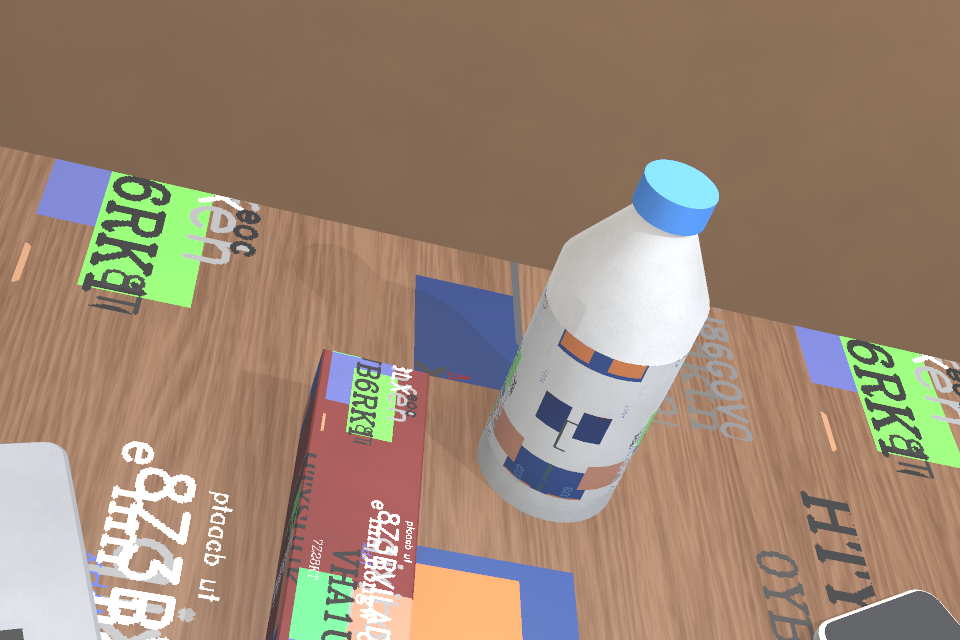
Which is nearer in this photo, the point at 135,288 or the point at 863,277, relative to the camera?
the point at 135,288

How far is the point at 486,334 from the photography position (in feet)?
2.225

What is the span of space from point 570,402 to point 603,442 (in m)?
0.025

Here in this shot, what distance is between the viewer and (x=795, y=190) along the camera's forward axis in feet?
2.506

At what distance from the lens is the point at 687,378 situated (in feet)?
2.295

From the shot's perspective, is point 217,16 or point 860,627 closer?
point 860,627

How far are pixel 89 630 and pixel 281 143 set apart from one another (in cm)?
32.9

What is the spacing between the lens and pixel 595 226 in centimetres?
54.6

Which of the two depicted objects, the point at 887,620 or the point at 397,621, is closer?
the point at 397,621

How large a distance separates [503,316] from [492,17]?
0.149m

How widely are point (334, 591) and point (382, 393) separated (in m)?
0.104

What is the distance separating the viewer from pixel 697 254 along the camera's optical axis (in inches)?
21.02

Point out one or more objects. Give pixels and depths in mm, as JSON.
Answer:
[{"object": "bottle", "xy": [602, 350], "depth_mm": 536}]

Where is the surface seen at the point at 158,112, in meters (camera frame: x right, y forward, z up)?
(-0.167, 0.721, 0.108)

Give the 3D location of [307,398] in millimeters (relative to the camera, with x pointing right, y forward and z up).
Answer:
(-76, 609, -34)

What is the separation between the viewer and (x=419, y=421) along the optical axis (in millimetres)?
557

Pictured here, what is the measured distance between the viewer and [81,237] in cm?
64.3

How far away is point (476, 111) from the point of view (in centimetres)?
72.6
